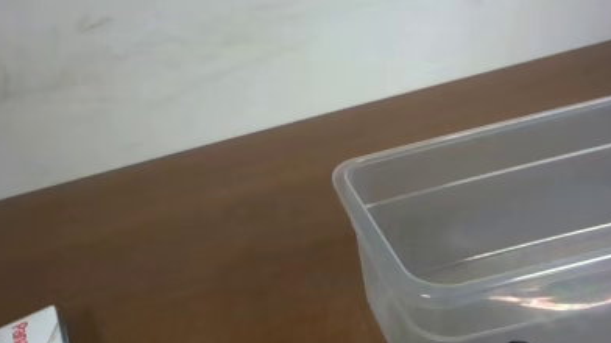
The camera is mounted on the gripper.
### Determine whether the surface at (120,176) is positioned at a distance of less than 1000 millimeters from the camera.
yes

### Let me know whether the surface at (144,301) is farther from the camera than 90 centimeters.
no

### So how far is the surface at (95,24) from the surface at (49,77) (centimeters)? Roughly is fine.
approx. 8 centimeters

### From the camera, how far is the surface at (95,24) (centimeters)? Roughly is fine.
approx. 54 centimeters

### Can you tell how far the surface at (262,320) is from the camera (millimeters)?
approx. 344 millimeters

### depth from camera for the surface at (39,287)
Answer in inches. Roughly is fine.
approx. 16 inches

